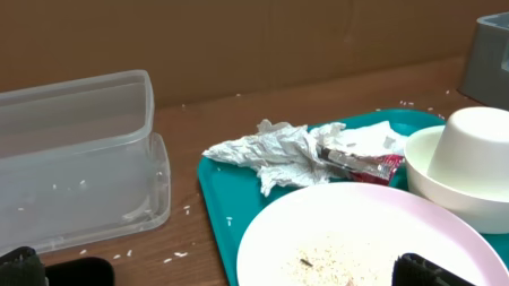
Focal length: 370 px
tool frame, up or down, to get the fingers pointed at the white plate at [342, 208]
down
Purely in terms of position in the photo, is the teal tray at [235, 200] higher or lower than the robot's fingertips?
higher
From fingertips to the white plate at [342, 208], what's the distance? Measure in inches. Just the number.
10.3
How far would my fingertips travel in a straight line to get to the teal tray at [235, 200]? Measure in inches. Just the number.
11.2
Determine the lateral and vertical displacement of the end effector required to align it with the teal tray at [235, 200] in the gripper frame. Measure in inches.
right: 0.7 and down: 6.0
